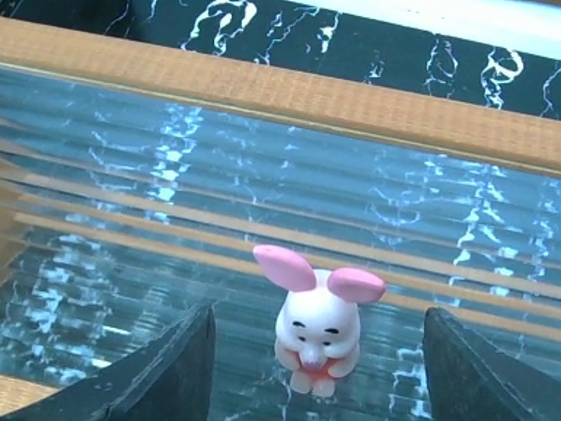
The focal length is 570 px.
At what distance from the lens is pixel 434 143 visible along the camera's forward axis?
19.0 centimetres

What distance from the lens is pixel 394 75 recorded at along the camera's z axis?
41.4cm

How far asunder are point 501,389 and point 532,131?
5.01 inches

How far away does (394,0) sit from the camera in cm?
44.5

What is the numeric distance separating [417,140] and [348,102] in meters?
0.027

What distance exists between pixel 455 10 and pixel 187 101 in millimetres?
308

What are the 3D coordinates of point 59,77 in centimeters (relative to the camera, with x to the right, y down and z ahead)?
(-8.0, -4.8, 21.6)

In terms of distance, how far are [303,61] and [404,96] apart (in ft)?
0.779

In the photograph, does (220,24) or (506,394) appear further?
(220,24)

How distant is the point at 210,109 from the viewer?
207 mm

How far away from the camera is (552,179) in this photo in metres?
0.186

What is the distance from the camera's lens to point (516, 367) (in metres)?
0.096

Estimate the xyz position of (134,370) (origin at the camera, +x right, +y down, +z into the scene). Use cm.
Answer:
(-2.5, 2.8, 10.1)

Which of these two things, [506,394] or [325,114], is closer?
[506,394]

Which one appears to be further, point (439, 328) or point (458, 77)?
point (458, 77)

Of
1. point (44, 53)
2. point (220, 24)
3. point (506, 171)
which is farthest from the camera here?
point (220, 24)

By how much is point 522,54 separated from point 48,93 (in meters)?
0.338

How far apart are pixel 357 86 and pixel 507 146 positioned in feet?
0.182

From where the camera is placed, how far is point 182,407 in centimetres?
11.5

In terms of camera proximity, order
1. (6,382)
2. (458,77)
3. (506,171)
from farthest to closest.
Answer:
(458,77) → (506,171) → (6,382)

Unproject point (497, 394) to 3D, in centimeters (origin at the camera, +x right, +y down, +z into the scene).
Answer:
(3.4, 2.9, 8.5)

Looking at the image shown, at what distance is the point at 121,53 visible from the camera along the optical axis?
0.216m

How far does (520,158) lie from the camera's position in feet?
0.607
